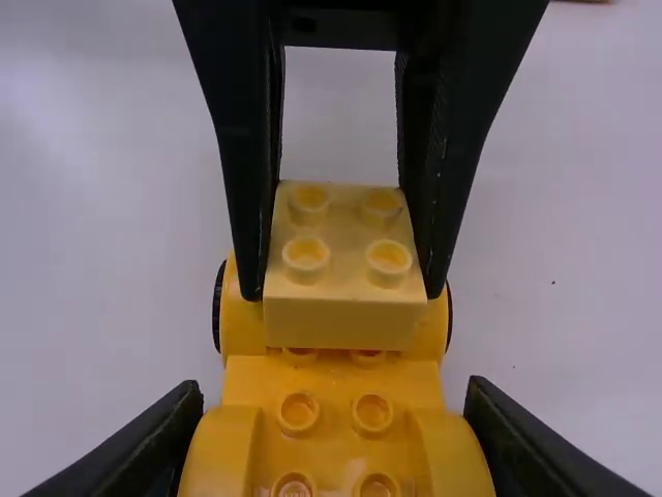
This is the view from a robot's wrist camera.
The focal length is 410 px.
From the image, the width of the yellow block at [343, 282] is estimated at 3cm.
